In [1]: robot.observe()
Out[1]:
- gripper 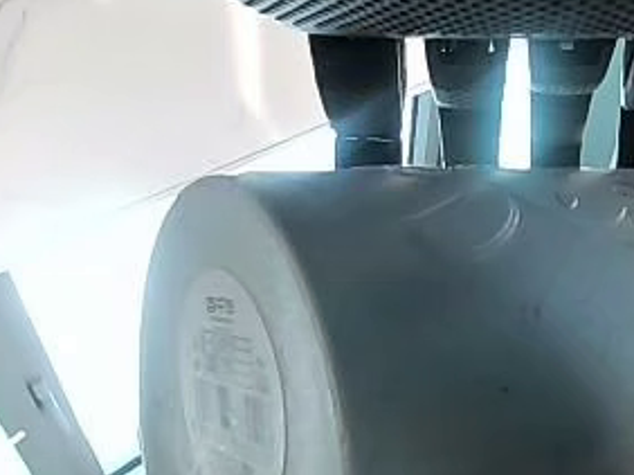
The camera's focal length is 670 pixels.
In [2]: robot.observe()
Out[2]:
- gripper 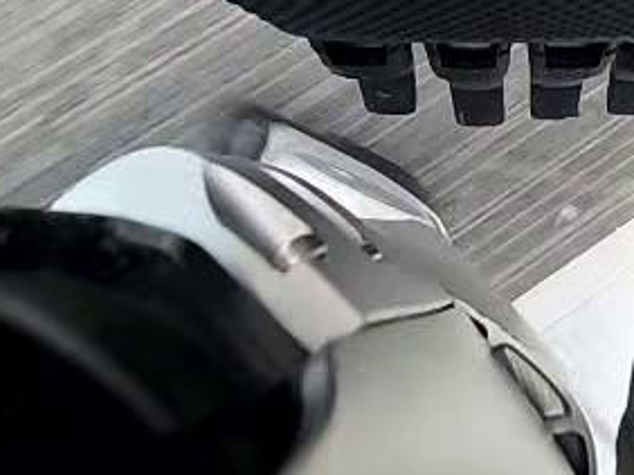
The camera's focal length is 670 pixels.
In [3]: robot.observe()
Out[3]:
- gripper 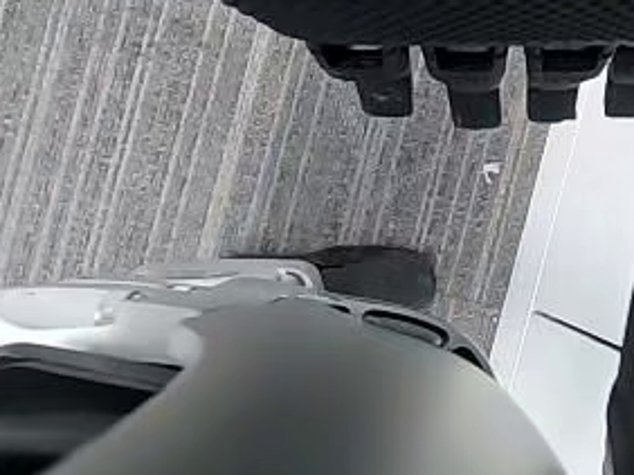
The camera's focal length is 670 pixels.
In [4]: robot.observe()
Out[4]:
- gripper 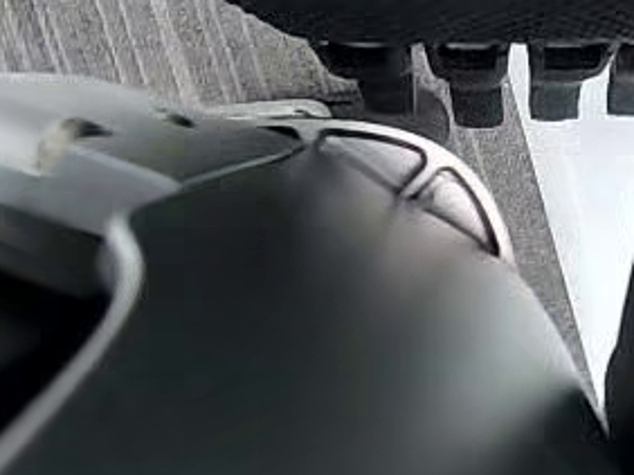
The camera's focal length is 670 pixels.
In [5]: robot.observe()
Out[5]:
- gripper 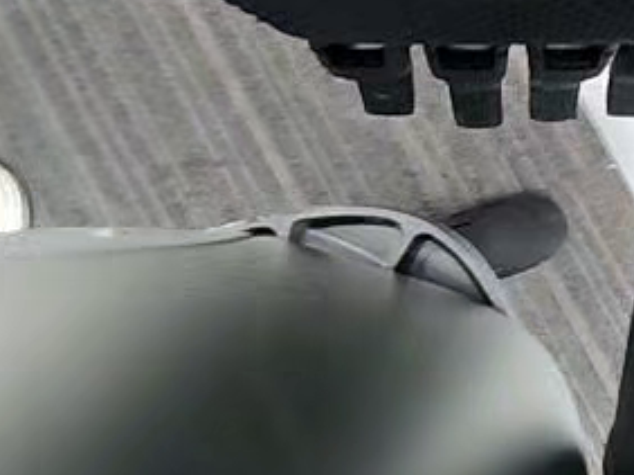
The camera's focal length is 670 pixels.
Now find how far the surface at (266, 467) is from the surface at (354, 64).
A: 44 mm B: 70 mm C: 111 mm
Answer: B
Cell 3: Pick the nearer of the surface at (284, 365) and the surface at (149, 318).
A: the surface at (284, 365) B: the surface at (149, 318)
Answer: A
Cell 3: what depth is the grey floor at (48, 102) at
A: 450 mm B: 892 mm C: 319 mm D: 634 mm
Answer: D
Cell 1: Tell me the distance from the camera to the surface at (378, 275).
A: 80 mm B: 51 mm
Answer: A
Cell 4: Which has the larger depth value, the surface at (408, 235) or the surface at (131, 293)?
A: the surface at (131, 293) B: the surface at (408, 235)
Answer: B
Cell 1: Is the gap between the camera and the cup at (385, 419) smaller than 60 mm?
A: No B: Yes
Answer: A
